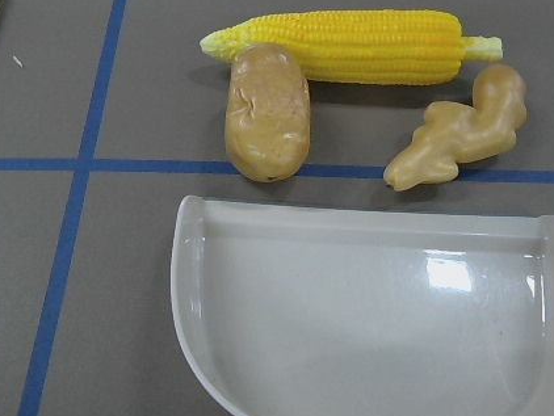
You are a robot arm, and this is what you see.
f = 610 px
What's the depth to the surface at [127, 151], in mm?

413

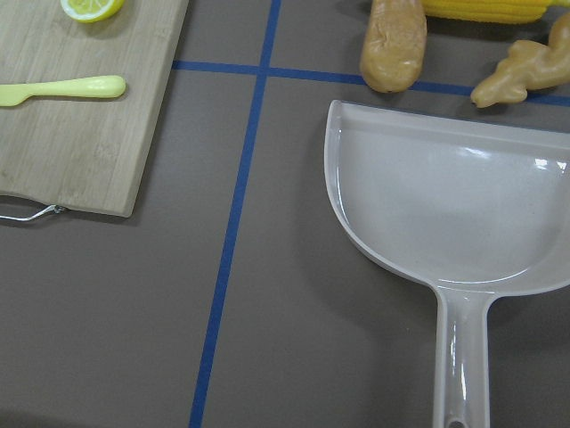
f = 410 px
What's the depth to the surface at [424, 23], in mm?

358

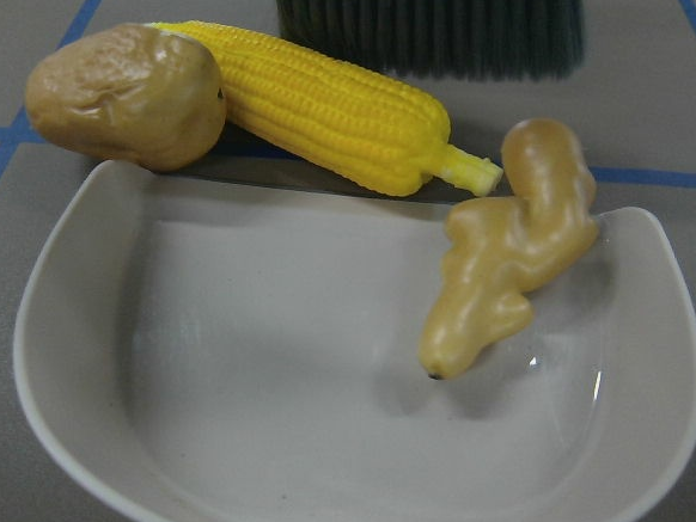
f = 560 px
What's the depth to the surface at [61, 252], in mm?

202

